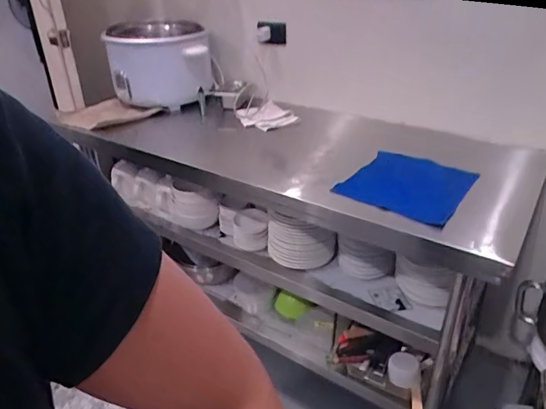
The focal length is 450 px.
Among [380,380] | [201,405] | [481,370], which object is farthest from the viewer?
[481,370]

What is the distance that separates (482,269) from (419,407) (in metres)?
0.461

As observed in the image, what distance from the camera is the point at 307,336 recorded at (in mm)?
1383

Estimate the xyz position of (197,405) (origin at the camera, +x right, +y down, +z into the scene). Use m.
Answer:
(-0.050, 0.132, 0.292)

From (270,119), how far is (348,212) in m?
0.672

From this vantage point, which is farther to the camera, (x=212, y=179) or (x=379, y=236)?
(x=212, y=179)

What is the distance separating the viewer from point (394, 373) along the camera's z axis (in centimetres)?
118.5

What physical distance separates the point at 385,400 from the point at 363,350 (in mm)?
157

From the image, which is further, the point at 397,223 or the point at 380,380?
the point at 380,380

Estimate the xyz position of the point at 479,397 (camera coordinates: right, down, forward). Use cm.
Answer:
(68.9, 64.4, 148.6)

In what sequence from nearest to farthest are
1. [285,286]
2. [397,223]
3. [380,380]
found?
[397,223]
[380,380]
[285,286]

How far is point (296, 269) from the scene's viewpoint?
1.315 meters

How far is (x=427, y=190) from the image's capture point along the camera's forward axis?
106.3 cm

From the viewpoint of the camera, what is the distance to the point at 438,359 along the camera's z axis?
110.0 cm

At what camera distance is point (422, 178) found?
108.1cm

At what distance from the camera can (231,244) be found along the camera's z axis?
4.779ft

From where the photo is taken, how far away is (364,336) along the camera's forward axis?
127.3 centimetres

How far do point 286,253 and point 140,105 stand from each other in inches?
32.99

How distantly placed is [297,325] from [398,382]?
15.12 inches

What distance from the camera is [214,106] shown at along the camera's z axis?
176.8 cm

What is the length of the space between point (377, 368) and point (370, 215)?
0.497m

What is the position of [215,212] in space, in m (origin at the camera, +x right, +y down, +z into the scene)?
(-0.193, 0.026, 1.499)
